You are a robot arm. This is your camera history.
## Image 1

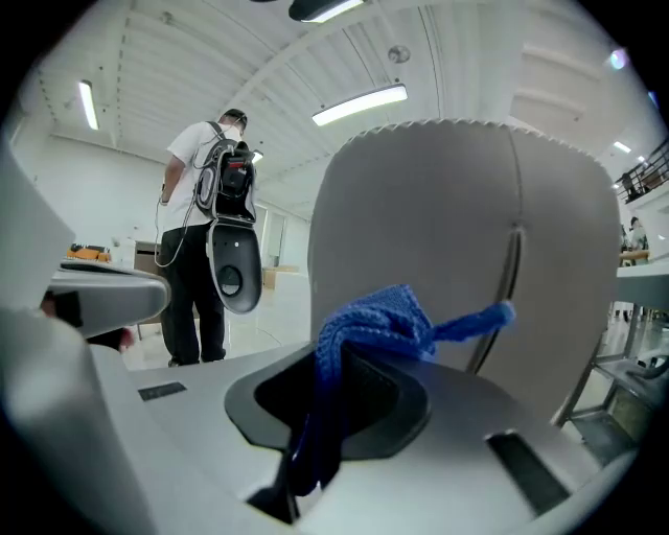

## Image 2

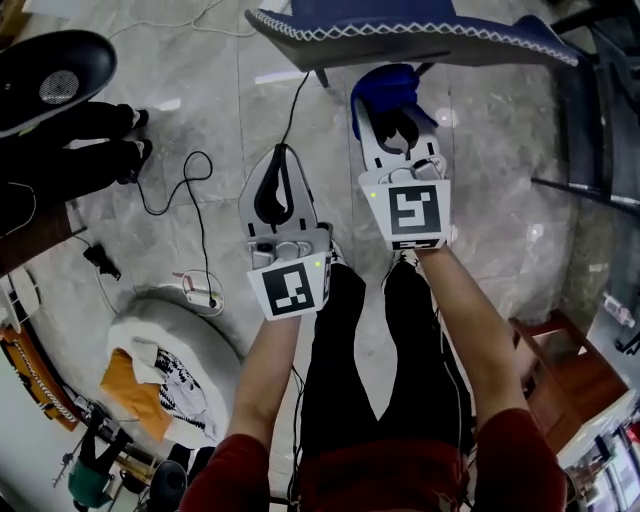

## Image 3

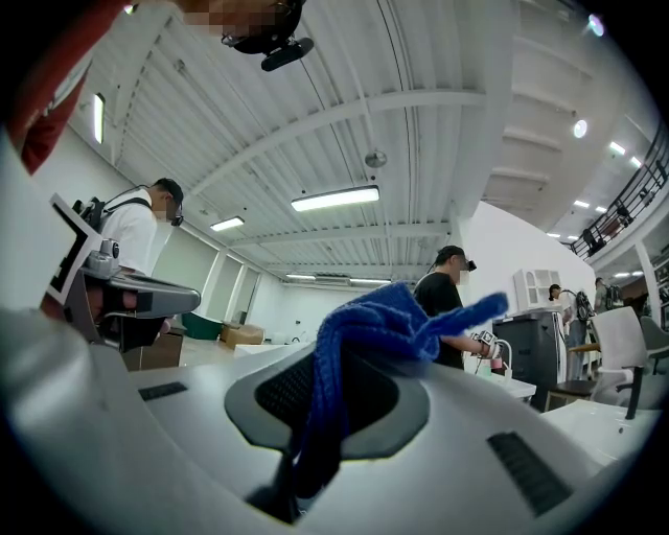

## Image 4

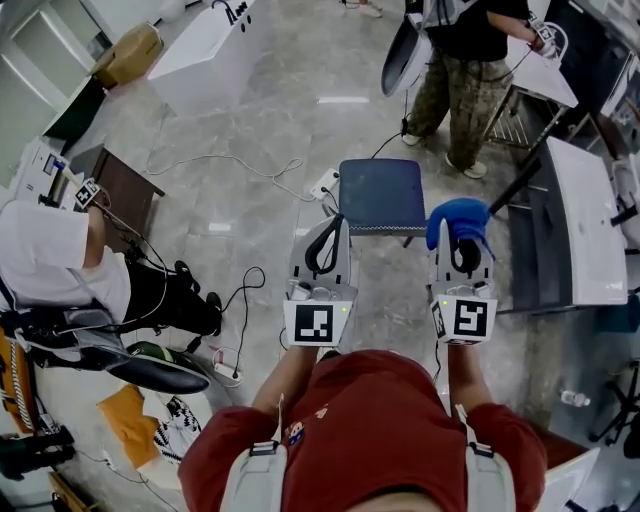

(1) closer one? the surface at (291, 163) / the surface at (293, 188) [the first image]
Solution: surface at (291, 163)
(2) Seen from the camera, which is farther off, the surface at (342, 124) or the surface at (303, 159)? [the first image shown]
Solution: surface at (303, 159)
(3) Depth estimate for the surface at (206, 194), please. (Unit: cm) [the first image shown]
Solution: 53
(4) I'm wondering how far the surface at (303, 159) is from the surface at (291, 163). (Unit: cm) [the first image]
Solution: 35
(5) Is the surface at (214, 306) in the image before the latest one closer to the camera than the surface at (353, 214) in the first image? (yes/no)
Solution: no
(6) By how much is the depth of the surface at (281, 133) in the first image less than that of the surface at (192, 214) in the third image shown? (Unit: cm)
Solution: 93
